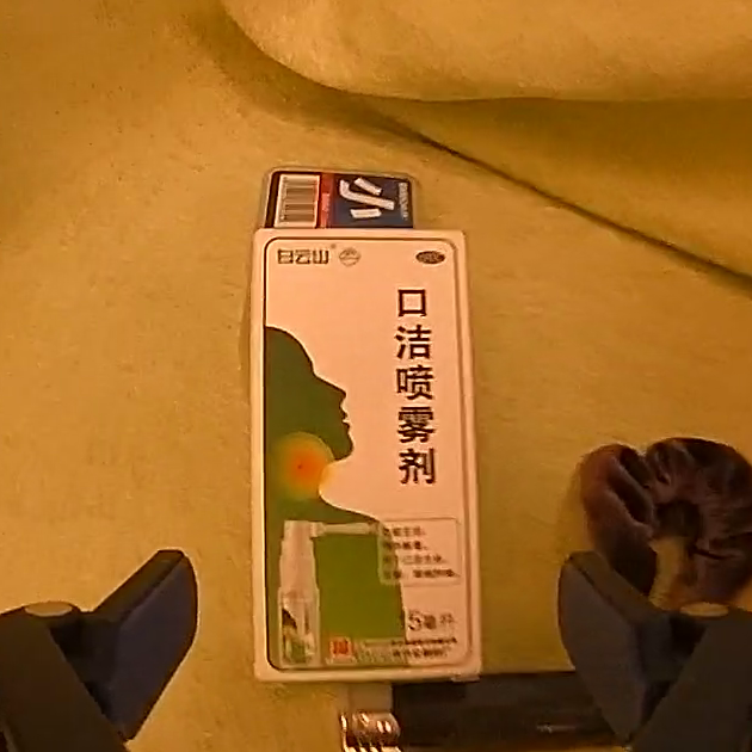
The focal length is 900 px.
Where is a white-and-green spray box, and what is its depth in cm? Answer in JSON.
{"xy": [363, 455], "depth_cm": 22.1}
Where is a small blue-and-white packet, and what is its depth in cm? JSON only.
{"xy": [341, 198], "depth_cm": 29.8}
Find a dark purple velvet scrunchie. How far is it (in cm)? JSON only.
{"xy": [691, 515], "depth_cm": 24.1}
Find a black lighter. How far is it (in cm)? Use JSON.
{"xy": [476, 726], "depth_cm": 22.3}
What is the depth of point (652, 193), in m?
0.326
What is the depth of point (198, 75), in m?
0.350
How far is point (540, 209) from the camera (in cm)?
35.1
